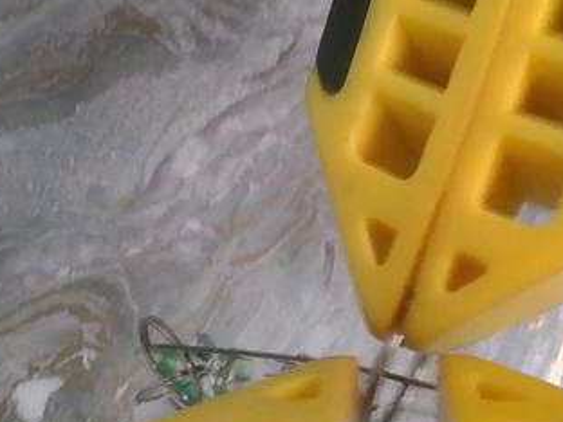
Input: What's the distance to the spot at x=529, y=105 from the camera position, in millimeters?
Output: About 91 mm from the camera.
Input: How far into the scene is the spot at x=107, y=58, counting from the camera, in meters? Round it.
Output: Approximately 0.40 m.
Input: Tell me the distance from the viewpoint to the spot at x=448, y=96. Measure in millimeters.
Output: Approximately 90 mm.
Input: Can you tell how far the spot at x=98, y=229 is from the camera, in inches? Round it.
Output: That's 15 in.
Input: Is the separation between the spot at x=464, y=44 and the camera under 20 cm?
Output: Yes
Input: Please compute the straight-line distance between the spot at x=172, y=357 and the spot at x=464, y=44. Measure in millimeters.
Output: About 294 mm, straight-line.
